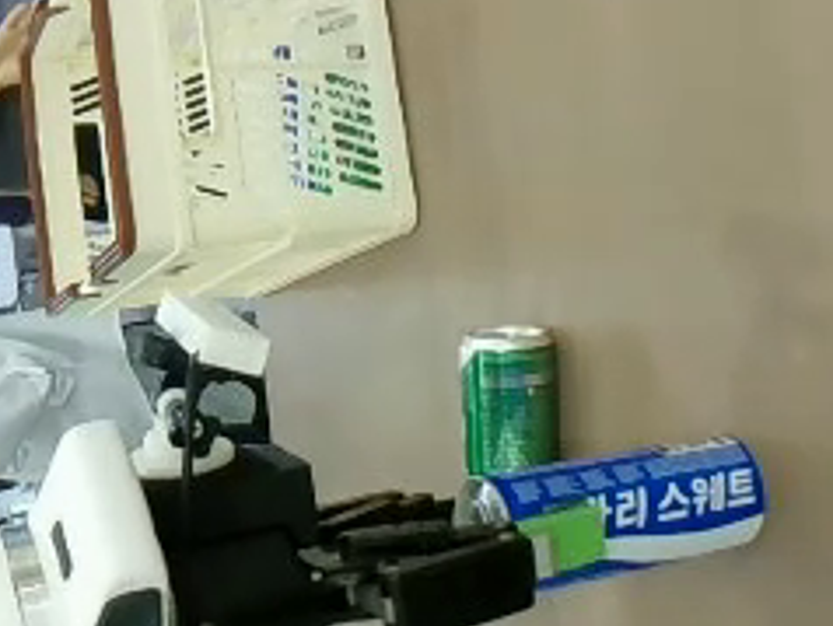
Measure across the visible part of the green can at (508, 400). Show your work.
Actual span ~ 5.3 cm
Endpoints: (462, 403), (559, 397)
Span in pixels = sqrt((559 - 462)**2 + (403 - 397)**2) = 97 px
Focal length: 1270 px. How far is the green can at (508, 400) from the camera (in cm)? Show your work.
Depth = focal length * actual span / span in pixels = 1270 * 5.3 / 97 = 69.4 cm
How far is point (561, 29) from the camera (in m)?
0.636
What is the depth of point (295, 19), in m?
0.814
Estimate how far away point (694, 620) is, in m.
0.586
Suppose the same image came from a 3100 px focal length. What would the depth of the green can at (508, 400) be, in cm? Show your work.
Depth = focal length * actual span / span in pixels = 3100 * 5.3 / 97 = 169.4 cm
